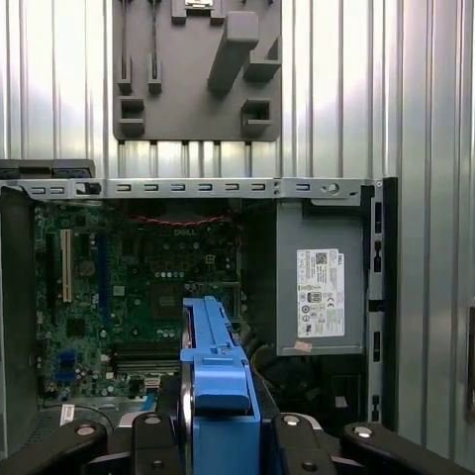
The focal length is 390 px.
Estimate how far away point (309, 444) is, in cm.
9.4
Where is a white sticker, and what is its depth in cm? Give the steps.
Pixel: (321, 291)
Edges: (321, 249), (321, 336)
Size in pixels = 336 - 249 = 87 px
Physical size ≈ 7.7 cm
Distance from the camera = focal length × physical size / size in pixels = 390 × 7.7 / 87 = 34.5 cm
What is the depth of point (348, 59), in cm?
49.4
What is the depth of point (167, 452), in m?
0.090
